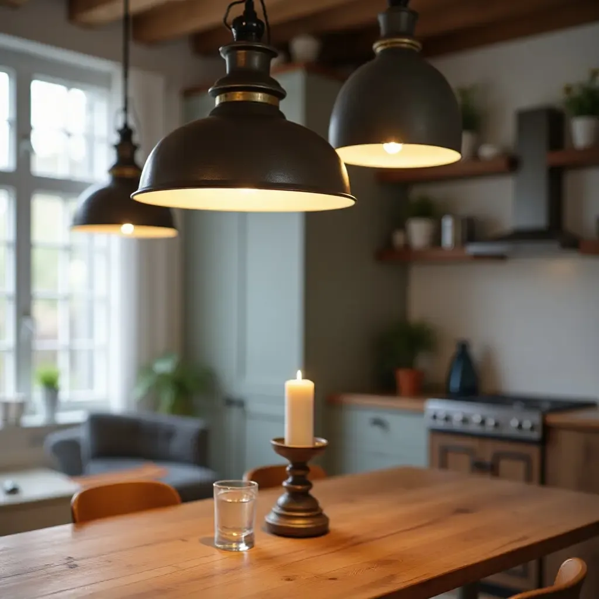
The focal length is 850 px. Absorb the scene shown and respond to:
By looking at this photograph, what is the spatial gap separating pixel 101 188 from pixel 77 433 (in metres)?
2.08

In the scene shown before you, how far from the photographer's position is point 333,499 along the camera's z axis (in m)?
2.37

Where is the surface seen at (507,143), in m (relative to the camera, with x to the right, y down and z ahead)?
(1.16, -0.87, 4.71)

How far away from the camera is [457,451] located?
4.09m

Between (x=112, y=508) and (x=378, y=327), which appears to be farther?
(x=378, y=327)

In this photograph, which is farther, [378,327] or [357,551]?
[378,327]

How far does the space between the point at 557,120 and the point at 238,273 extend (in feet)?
6.32

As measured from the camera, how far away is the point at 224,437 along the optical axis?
495cm

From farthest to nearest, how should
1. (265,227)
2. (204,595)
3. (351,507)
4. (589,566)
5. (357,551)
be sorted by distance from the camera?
(265,227) → (589,566) → (351,507) → (357,551) → (204,595)

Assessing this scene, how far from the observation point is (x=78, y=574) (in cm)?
167

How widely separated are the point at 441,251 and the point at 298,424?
9.37 ft

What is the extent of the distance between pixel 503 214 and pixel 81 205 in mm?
2817

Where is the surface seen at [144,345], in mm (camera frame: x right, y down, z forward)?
(-906, 269, 4961)

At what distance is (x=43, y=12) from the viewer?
4527mm

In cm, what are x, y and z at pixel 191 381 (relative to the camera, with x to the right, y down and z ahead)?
(-61, 46, 478)

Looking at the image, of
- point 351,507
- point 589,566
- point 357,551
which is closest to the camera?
point 357,551

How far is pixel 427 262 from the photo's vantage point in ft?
16.8

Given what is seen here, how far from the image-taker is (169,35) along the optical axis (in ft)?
15.6

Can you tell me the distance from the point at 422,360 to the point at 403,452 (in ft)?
3.03

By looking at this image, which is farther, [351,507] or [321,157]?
[351,507]

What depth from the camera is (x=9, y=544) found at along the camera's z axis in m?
1.89

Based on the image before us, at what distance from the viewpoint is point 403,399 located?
14.4 ft

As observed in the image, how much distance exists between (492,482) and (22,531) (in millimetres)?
1823
